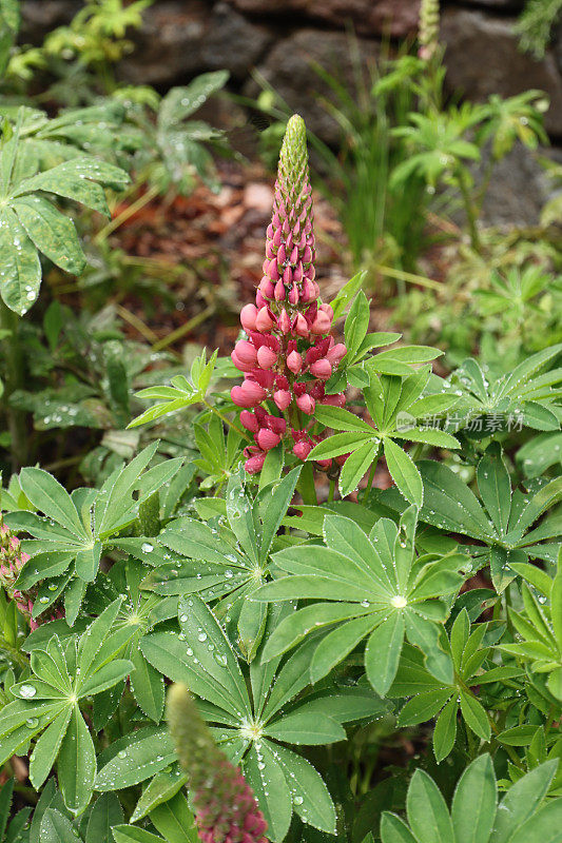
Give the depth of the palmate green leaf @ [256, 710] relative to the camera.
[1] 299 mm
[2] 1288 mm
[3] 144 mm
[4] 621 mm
4
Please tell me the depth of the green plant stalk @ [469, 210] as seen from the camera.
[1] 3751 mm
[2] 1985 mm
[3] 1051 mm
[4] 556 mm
3
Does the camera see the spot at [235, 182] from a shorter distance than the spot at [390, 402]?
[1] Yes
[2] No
2
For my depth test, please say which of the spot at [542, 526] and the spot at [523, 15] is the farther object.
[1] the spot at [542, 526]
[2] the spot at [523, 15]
2
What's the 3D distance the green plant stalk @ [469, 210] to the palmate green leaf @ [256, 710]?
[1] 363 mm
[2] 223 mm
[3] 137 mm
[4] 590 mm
4
